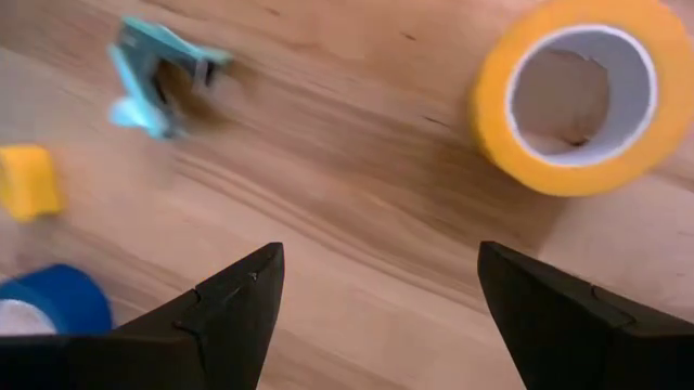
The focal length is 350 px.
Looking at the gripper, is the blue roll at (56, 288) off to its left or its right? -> left
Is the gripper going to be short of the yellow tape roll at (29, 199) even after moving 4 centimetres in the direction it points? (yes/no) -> yes
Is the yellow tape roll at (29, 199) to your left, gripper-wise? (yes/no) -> yes
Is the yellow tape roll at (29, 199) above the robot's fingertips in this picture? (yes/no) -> yes
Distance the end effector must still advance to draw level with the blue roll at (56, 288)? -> 6.1 centimetres
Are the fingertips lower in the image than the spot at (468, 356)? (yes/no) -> no
